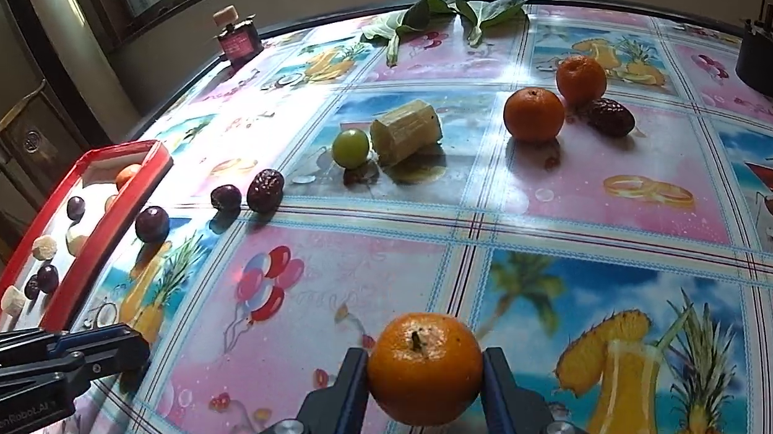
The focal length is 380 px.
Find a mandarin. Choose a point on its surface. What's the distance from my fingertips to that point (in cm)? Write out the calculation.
Where the fingertips would meet: at (425, 369), depth ≈ 12.9 cm
Mandarin: at (424, 363), depth ≈ 10.2 cm
Forward = object depth - fingertip depth = 10.2 - 12.9 = -2.7 cm
Right of the fingertips ≈ 0.0 cm
Down from the fingertips ≈ -0.9 cm
Total distance = sqrt(forward^2 + right^2 + down^2) = sqrt((-2.7)^2 + 0.0^2 + (-0.9)^2) = 2.8 cm
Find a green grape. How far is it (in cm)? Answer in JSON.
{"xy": [349, 151], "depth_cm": 21.8}
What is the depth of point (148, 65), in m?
1.279
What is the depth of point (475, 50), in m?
0.310
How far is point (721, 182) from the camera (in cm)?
17.2
